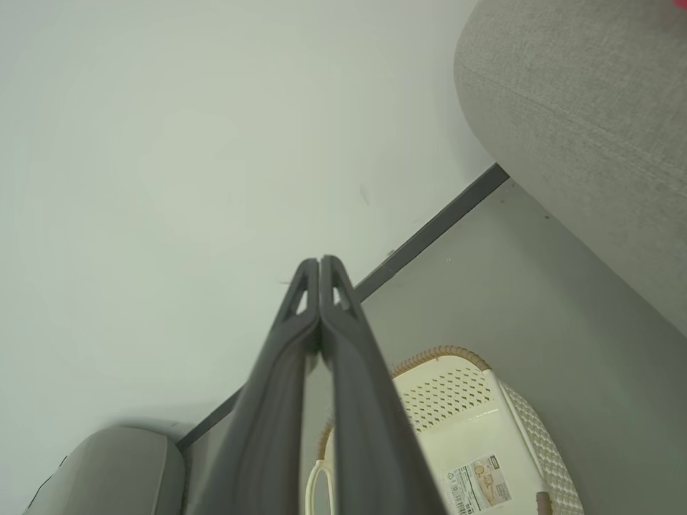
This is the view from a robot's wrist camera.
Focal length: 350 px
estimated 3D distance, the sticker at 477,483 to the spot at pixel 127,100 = 70.0cm
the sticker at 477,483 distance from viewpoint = 46.7cm
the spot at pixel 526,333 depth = 54.2cm
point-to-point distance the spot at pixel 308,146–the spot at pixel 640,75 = 43.9cm
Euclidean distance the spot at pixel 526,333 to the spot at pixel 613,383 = 12.2cm
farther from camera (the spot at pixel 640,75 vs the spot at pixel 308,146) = the spot at pixel 308,146
